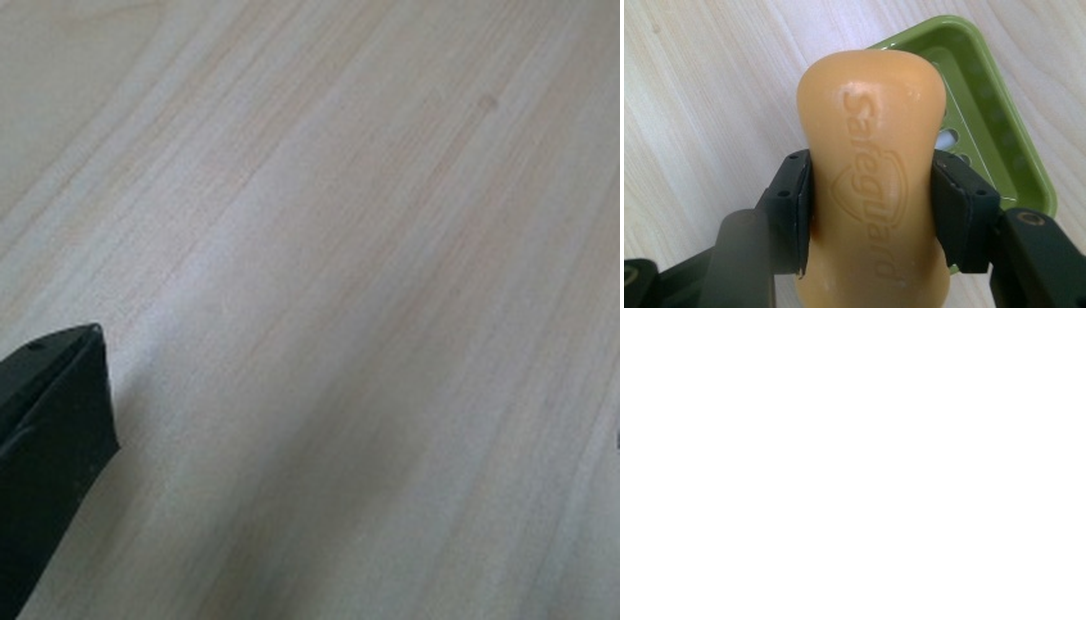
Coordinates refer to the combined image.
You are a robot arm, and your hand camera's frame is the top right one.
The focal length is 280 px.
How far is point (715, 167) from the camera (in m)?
0.189
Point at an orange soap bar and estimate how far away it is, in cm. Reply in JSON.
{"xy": [870, 179], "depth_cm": 7.9}
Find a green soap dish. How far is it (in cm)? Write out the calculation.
Location: (998, 122)
Edges: (914, 25), (1055, 210)
Span in pixels = √((1055 − 914)² + (210 − 25)²) = 233 px
Actual span ≈ 12.4 cm
Distance from the camera = focal length × actual span / span in pixels = 280 × 12.4 / 233 = 14.9 cm
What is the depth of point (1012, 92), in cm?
18.1
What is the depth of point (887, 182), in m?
0.079
